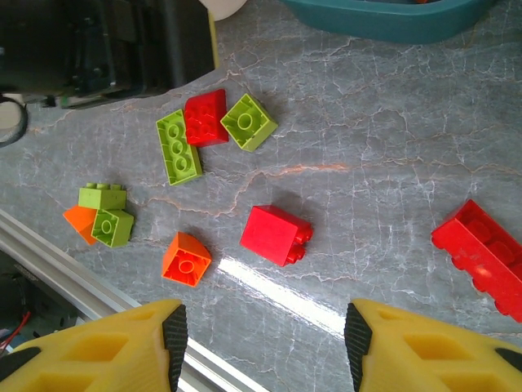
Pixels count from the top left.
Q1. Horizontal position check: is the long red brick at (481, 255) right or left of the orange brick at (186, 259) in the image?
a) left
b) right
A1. b)

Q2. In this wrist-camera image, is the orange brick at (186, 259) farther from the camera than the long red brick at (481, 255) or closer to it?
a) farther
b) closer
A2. a)

